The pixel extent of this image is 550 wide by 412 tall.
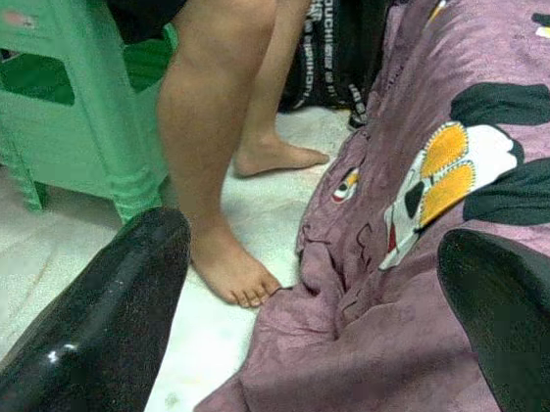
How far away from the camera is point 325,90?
3.814ft

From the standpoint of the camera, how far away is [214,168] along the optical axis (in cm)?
59.7

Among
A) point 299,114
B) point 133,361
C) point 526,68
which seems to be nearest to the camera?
point 133,361

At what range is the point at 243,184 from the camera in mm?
947

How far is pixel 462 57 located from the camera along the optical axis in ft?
1.731

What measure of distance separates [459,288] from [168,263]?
67 mm

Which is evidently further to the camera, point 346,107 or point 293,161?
point 346,107

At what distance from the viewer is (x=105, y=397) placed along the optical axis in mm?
63

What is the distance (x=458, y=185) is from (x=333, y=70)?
0.859 meters

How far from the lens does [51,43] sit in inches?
24.24

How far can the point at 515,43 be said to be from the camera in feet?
1.689

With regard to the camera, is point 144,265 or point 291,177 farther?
point 291,177

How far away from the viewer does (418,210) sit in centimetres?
40.1

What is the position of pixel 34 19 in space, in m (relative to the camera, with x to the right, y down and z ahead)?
(-0.352, -0.275, 0.603)

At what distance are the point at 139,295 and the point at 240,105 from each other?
0.483 m

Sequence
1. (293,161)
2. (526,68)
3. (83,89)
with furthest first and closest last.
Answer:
(293,161) > (83,89) > (526,68)

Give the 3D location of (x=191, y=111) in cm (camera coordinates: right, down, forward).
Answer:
(-10.5, -12.0, 51.0)

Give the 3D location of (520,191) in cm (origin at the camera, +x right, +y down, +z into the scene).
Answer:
(18.4, -1.1, 28.9)

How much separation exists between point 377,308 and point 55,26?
0.592 metres

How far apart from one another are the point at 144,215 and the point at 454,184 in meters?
0.331

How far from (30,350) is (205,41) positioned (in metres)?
0.461

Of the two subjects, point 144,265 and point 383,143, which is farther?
point 383,143

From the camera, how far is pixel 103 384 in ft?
0.202
